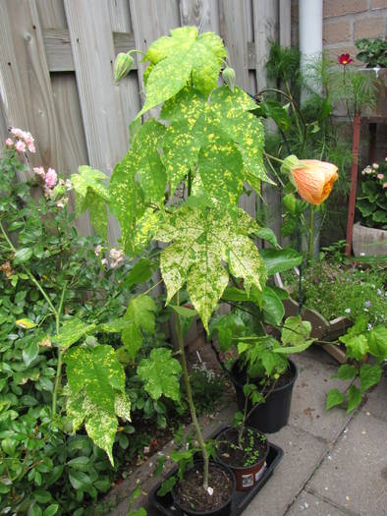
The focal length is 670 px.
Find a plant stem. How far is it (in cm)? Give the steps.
Position in the image: (190, 397)
Opposite edges: (176, 295), (205, 489)
Size in pixels = √((205 - 176)² + (489 - 295)²) = 196 px
Real size ≈ 43.0 cm
Distance from the camera = focal length · real size / size in pixels = 670 · 43.0 / 196 = 147.0 cm
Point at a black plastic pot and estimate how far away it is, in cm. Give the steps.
Position in the image: (271, 406)
Opposite edges: (237, 397), (289, 408)
Size in pixels = √((289 - 237)² + (408 - 397)²) = 53 px
Real size ≈ 15.5 cm
Distance from the camera = focal length · real size / size in pixels = 670 · 15.5 / 53 = 195.9 cm
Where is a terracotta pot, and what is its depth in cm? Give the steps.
Position in the image: (244, 472)
Opposite edges: (227, 428), (252, 487)
Size in pixels = √((252 - 227)² + (487 - 428)²) = 64 px
Real size ≈ 16.6 cm
Distance from the camera = focal length · real size / size in pixels = 670 · 16.6 / 64 = 173.8 cm
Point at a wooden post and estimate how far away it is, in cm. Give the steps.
Position in the image: (353, 182)
Opposite edges: (348, 256), (358, 115)
Size in pixels = √((358 - 348)² + (256 - 115)²) = 141 px
Real size ≈ 50.3 cm
Distance from the camera = focal length · real size / size in pixels = 670 · 50.3 / 141 = 239.0 cm
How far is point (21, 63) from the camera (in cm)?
166.0
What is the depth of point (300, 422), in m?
2.035
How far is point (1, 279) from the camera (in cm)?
164.2
